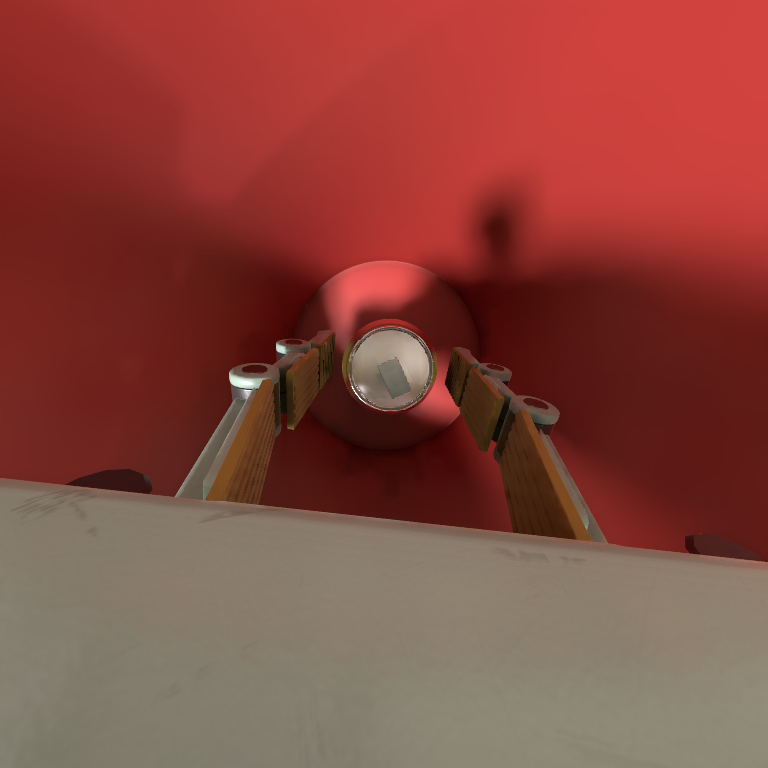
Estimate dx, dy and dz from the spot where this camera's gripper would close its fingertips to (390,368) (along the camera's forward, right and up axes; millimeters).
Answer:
(-27, -2, -2)

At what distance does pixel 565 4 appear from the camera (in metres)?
0.080

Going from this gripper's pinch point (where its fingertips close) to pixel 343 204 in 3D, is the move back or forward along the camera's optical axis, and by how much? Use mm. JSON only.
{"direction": "back", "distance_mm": 19}

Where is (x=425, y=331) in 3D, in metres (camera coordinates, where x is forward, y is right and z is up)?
(0.288, 0.044, 0.056)

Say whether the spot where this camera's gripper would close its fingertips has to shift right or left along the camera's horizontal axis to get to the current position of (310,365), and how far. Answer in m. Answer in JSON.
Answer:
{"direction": "left", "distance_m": 0.047}

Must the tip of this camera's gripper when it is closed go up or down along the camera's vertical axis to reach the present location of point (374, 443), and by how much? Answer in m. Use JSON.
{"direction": "down", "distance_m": 0.079}

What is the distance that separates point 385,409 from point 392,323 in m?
0.056

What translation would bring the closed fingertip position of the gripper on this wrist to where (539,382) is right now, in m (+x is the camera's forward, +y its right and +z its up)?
(0.002, 0.110, -0.011)

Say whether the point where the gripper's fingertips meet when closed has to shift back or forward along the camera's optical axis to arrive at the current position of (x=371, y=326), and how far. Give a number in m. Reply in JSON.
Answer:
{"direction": "back", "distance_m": 0.023}

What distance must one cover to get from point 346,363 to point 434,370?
5.8 cm

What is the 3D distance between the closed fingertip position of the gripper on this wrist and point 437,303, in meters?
0.122

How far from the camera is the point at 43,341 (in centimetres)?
9.4

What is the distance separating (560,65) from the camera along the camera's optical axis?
93 mm

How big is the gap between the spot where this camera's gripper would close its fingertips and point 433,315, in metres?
0.115

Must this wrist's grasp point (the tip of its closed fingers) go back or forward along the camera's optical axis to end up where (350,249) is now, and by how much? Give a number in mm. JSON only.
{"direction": "forward", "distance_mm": 42}

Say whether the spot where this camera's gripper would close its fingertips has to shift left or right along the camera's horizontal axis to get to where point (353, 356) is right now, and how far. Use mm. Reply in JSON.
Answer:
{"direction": "left", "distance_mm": 25}

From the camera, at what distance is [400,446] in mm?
305

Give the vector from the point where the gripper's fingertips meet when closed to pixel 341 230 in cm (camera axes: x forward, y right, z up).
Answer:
(0.9, -3.9, 10.7)

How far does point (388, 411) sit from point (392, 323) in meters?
0.057

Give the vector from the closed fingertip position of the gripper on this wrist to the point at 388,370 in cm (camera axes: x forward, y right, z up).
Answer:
(-2.7, -0.3, -0.3)
